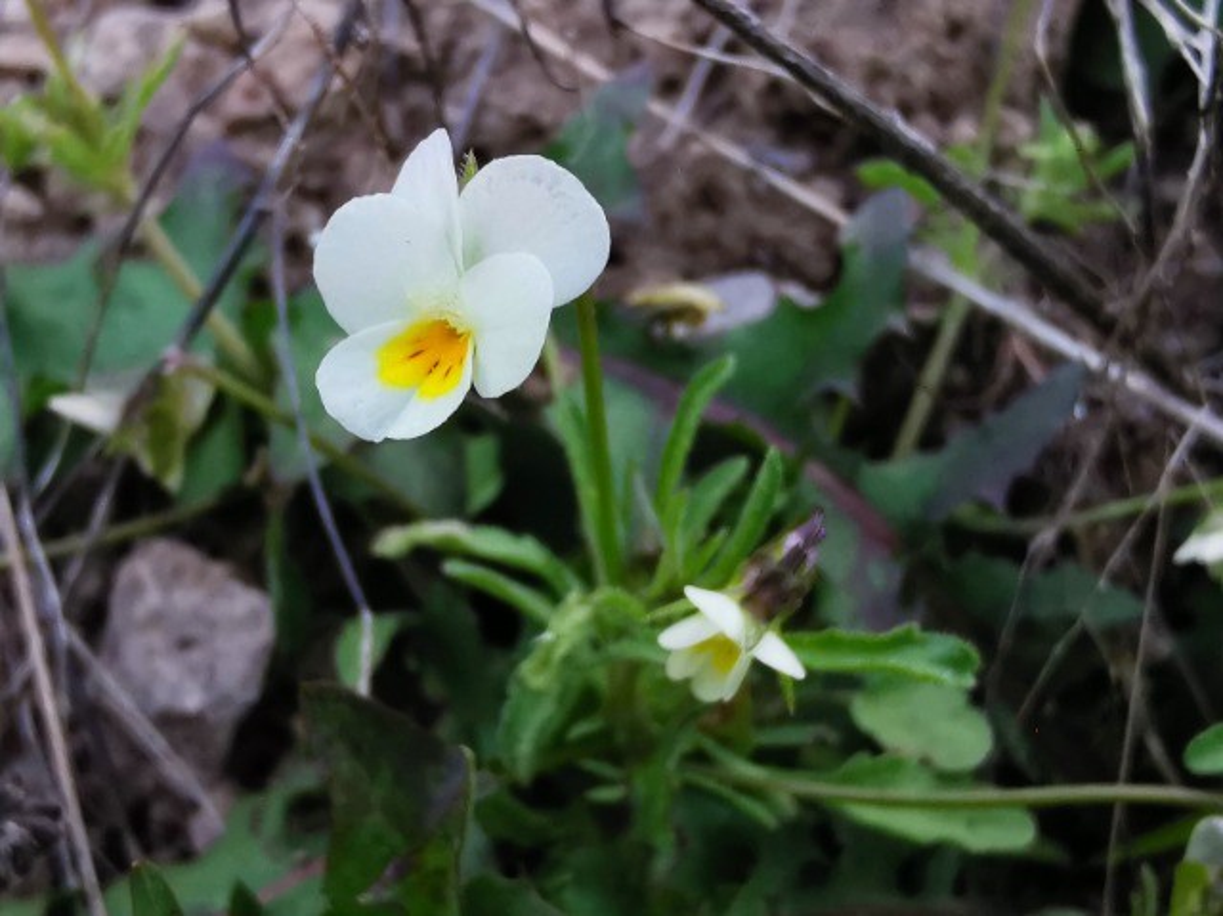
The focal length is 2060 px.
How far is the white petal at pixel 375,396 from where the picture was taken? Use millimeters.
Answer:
131 millimeters
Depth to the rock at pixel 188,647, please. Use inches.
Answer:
7.0 inches
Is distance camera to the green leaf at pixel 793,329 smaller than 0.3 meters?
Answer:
yes
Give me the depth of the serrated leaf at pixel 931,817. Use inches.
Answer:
6.1 inches
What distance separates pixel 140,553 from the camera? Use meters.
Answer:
0.185 meters
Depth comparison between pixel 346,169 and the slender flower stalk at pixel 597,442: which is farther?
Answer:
pixel 346,169
